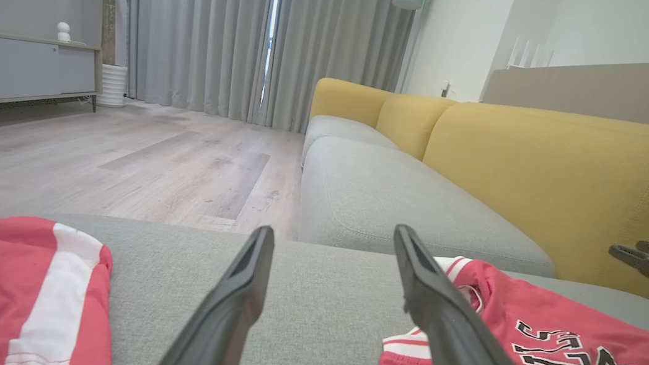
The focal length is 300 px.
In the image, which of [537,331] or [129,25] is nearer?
[537,331]

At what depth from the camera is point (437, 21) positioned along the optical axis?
2694mm

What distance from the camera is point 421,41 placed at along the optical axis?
3.038m

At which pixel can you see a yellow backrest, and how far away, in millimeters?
(555, 173), 781 millimeters

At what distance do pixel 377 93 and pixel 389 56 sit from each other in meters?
1.004

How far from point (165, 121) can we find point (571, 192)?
2.864m

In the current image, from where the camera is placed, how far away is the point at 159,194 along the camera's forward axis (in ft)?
4.294

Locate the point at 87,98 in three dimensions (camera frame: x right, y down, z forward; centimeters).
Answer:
(-204.8, -72.3, 267.4)

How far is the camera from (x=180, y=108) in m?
3.502

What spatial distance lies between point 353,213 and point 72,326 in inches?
19.94

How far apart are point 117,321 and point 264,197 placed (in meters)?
1.308

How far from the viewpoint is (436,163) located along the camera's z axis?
1.487 m

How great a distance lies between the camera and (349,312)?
0.926 feet

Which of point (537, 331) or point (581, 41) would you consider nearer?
point (537, 331)

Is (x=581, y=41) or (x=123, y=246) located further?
(x=581, y=41)

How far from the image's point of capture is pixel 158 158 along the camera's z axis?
5.759 ft

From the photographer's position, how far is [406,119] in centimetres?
198.2

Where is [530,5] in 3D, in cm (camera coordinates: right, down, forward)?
(111.2, -95.4, 165.0)
